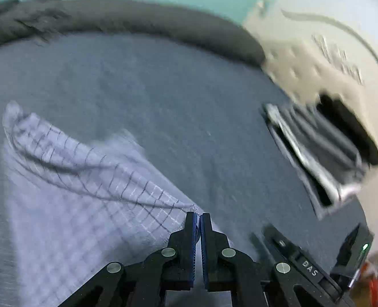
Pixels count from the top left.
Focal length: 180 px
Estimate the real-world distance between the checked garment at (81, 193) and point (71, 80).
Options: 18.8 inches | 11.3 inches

11.3 inches

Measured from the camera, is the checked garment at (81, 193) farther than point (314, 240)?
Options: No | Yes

No

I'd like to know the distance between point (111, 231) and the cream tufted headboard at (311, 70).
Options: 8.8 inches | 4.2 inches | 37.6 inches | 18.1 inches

37.6 inches

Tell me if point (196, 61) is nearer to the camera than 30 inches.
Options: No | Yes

Yes

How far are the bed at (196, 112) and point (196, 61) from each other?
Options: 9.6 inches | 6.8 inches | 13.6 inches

13.6 inches

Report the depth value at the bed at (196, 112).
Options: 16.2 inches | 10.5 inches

16.2 inches

